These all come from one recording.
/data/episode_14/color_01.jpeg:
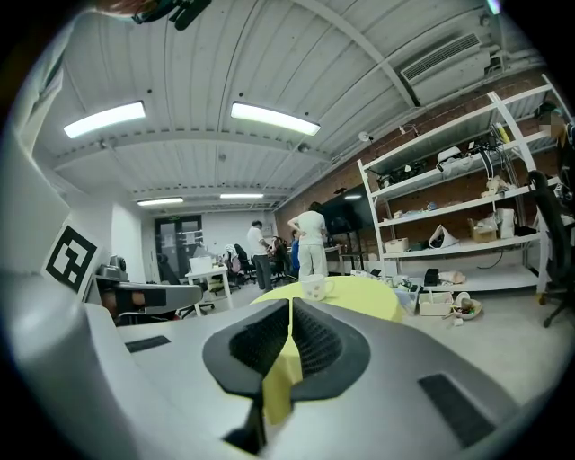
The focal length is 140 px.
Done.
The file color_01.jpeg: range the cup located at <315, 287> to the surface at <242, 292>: 3.43 m
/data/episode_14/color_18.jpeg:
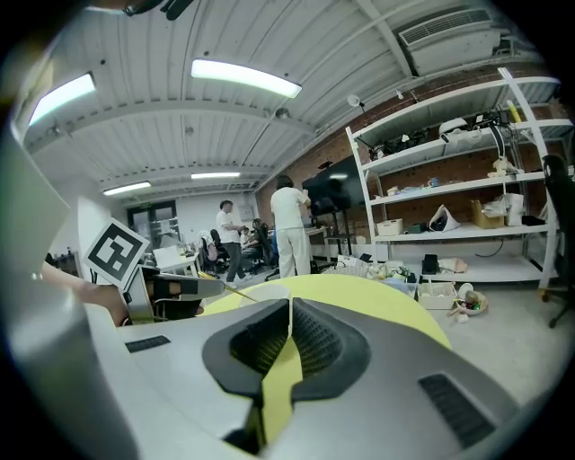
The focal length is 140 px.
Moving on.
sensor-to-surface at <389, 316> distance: 0.23 m
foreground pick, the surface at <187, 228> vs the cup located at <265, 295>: the cup located at <265, 295>
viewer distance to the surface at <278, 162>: 4.29 m
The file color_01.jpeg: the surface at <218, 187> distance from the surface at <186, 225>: 2.55 m
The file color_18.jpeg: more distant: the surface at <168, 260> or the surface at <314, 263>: the surface at <314, 263>
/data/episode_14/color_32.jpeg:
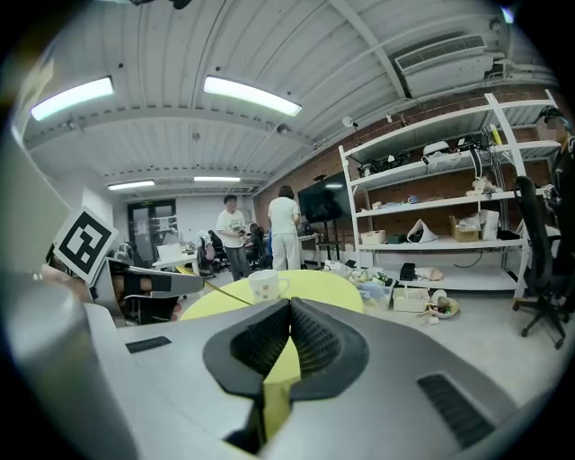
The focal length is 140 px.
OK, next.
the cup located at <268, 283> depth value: 0.42 m
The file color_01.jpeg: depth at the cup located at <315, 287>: 0.51 m
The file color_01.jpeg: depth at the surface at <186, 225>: 4.89 m
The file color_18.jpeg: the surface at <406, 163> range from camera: 1.36 m
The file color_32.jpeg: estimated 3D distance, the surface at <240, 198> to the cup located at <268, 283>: 5.93 m
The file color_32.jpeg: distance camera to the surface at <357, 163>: 2.26 m
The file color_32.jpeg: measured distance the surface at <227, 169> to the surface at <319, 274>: 4.36 m
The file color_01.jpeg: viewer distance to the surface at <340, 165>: 3.07 m
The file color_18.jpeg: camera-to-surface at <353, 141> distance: 1.49 m
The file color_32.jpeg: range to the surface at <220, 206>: 5.28 m
